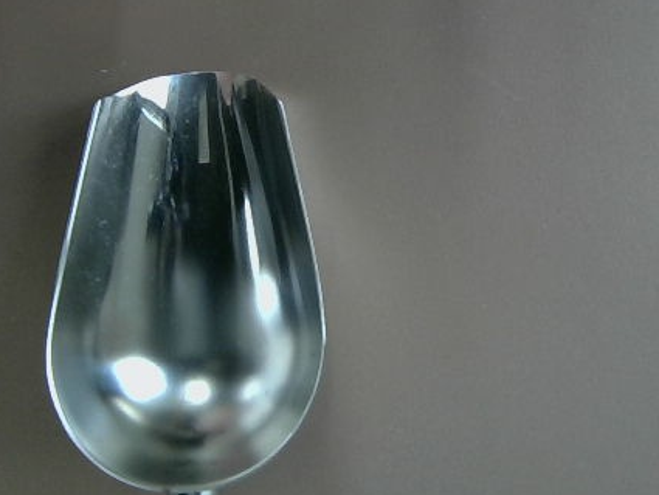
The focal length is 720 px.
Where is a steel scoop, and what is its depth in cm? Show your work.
Position in the image: (189, 311)
Endpoints: (53, 300), (321, 300)
Size in pixels = 321 - 53 = 268 px
Real size: about 9.5 cm
Depth = focal length * real size / size in pixels = 720 * 9.5 / 268 = 25.5 cm
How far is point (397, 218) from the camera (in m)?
0.29
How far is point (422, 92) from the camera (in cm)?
28.3
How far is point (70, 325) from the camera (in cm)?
25.4
